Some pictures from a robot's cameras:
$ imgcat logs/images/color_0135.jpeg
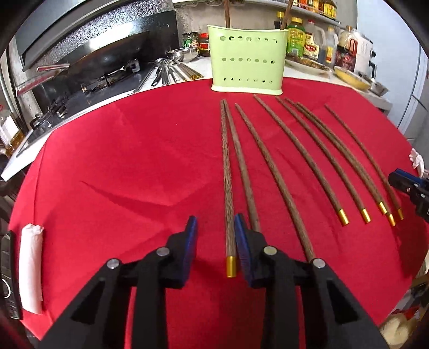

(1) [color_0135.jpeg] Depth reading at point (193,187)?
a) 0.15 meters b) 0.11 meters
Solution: a
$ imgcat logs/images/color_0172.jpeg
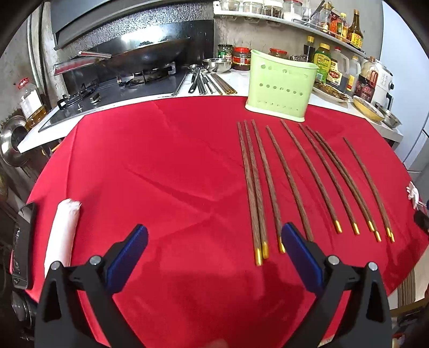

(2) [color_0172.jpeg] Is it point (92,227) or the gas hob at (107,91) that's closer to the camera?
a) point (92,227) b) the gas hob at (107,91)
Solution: a
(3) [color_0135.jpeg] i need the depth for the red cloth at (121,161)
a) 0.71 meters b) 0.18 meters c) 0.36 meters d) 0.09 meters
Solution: b
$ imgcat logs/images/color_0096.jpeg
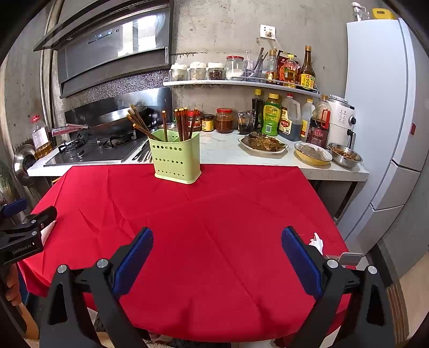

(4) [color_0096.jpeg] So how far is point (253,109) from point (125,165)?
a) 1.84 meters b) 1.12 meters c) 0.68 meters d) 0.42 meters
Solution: c
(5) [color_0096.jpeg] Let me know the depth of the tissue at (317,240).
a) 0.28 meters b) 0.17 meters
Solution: a
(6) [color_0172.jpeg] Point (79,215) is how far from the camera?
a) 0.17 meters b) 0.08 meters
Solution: a
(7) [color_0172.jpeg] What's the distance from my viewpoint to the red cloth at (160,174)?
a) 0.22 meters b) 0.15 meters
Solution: a
